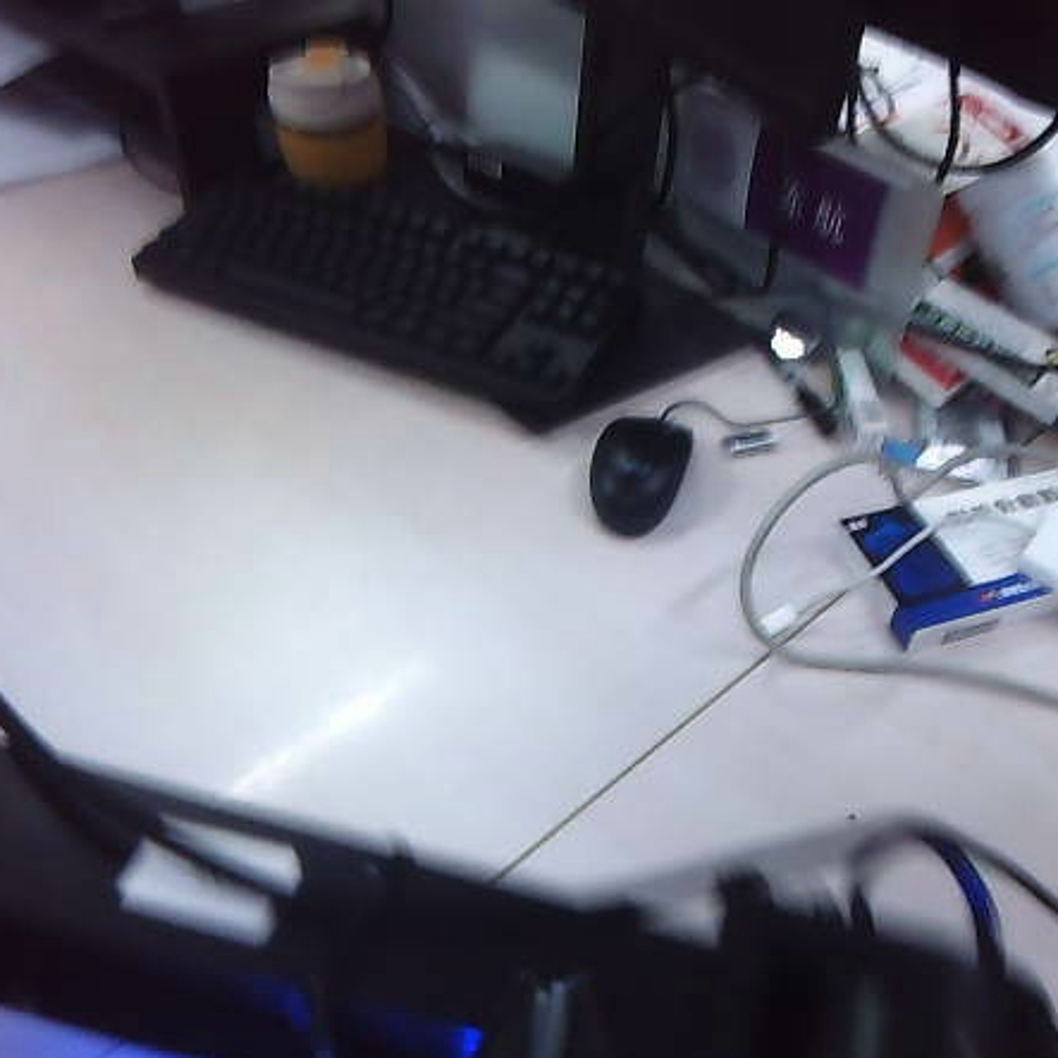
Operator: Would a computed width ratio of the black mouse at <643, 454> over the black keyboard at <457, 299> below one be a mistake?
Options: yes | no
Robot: no
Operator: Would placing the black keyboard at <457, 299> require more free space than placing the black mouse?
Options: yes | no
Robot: yes
